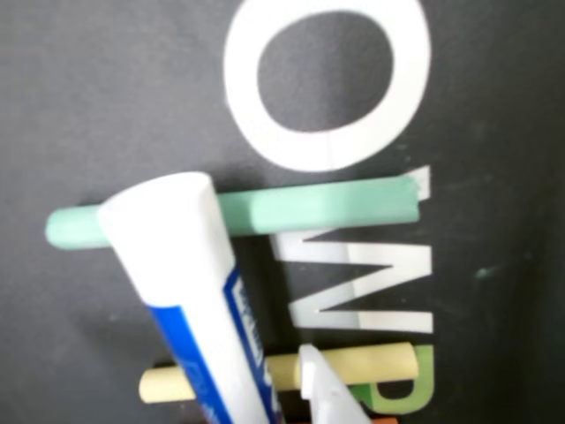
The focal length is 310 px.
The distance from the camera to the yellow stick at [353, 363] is 0.086 metres.
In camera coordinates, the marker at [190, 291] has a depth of 0.051 metres.
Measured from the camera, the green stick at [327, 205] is 0.063 metres away.
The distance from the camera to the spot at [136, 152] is 0.069 metres.
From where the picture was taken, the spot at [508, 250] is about 0.075 metres away.
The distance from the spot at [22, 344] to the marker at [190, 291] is 0.087 metres.
